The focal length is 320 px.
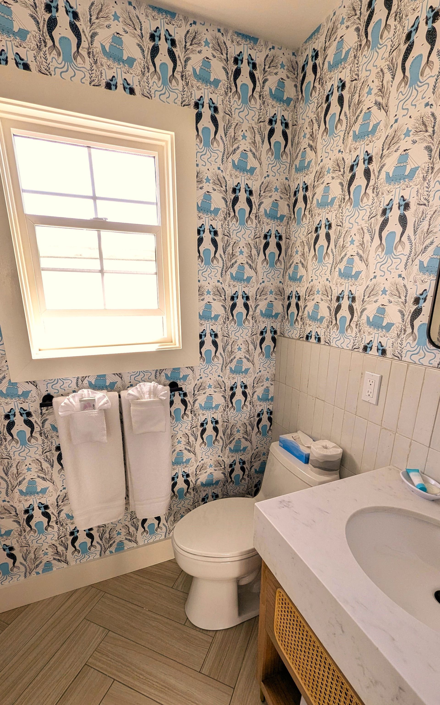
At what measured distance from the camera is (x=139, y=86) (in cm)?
124

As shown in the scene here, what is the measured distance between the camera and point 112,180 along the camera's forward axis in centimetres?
137

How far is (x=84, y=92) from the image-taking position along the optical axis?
117cm

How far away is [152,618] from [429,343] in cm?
161

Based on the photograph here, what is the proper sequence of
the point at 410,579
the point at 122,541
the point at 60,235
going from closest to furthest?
the point at 410,579, the point at 60,235, the point at 122,541

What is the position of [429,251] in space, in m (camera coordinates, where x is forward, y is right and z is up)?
(0.97, 0.64, 0.31)

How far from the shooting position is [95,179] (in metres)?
1.34

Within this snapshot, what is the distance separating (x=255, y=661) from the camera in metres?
1.27

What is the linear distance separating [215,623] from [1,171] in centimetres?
201

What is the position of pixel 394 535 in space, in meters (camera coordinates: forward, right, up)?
(0.91, 0.50, -0.52)

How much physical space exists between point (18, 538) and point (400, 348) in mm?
1772

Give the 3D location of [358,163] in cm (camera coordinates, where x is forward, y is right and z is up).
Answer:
(118, 52, 71)

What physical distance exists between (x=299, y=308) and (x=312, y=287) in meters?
0.14

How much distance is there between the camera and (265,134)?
1.47m

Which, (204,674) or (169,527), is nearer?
(204,674)

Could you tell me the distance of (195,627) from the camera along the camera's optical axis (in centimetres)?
139

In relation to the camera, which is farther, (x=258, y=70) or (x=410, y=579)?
(x=258, y=70)

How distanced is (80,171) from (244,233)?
2.46 ft

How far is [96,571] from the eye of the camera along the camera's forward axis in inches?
62.8

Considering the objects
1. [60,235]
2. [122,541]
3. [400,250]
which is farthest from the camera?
[122,541]

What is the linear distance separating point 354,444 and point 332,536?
1.78 ft

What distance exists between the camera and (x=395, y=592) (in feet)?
2.60
